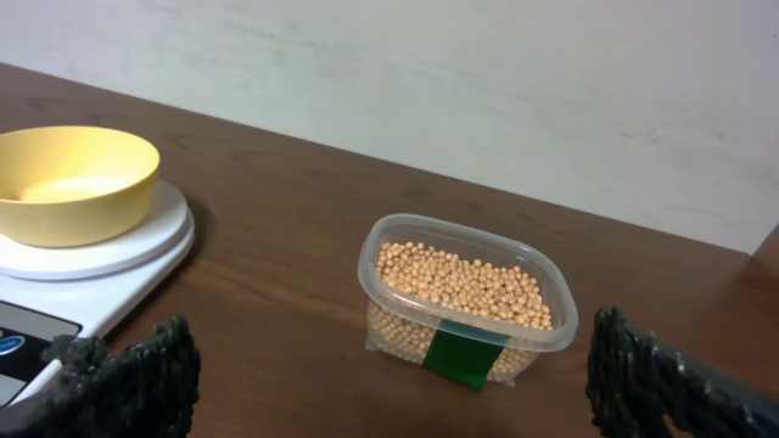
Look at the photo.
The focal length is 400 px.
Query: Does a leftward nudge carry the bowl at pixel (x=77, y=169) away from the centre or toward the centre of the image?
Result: away from the centre
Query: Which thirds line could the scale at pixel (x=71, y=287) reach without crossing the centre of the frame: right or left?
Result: left
